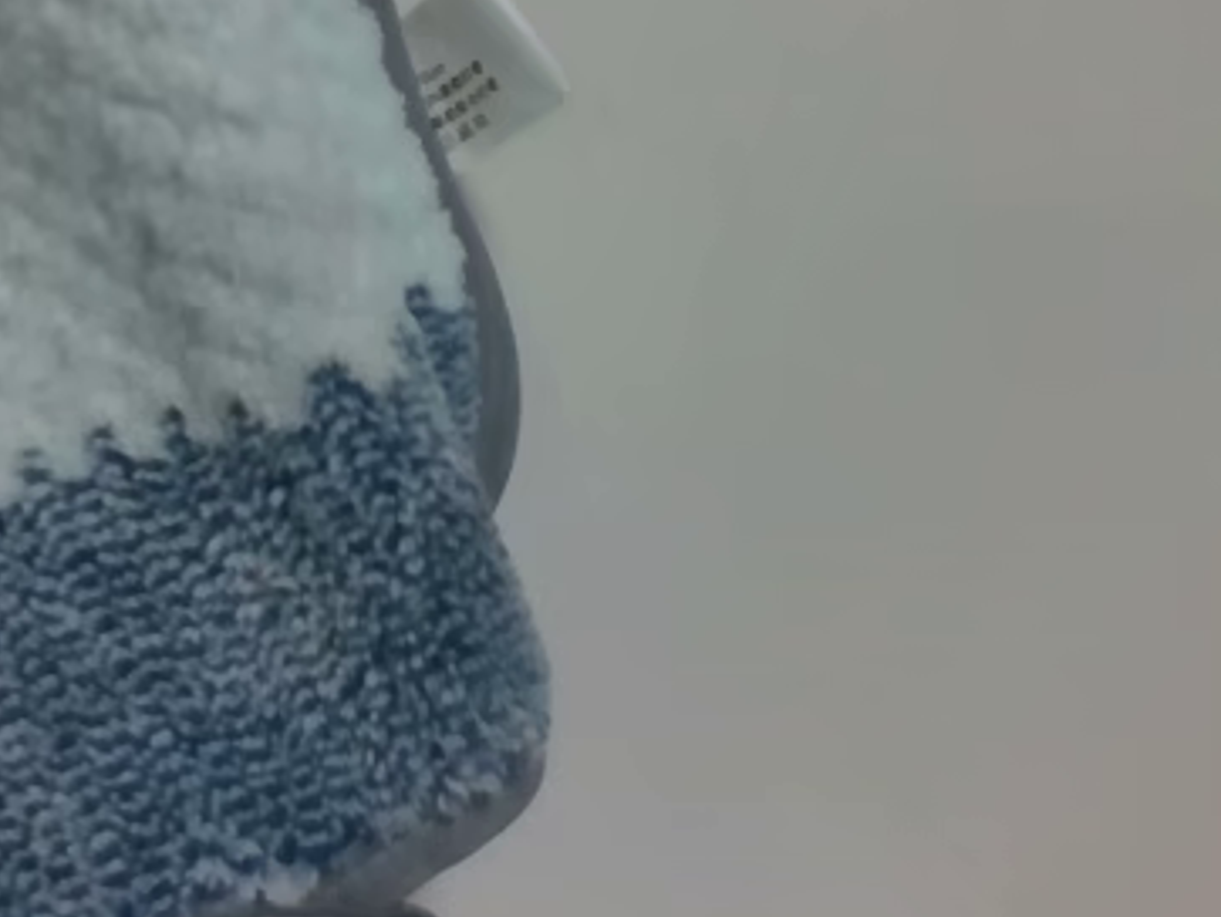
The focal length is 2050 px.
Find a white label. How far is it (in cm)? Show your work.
Position in the image: (490, 75)
Endpoints: (422, 93), (526, 23)
Apparent size = √((526 − 422)² + (93 − 23)²) = 125 px
Actual size ≈ 1.5 cm
Distance = focal length × actual size / apparent size = 2050 × 1.5 / 125 = 24.6 cm
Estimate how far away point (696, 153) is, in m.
0.281
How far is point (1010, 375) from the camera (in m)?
0.310
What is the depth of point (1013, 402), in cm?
31.0
